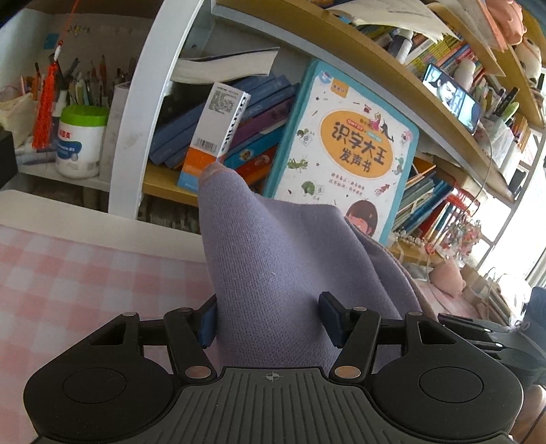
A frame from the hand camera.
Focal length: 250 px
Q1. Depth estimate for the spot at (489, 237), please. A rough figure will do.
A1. 24 inches

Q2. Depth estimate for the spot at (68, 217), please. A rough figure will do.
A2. 9 inches

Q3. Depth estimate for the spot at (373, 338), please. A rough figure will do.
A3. 3 inches

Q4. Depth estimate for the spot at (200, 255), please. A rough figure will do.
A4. 11 inches

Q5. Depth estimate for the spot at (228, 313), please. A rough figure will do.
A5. 5 inches

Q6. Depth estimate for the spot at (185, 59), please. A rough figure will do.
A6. 9 inches

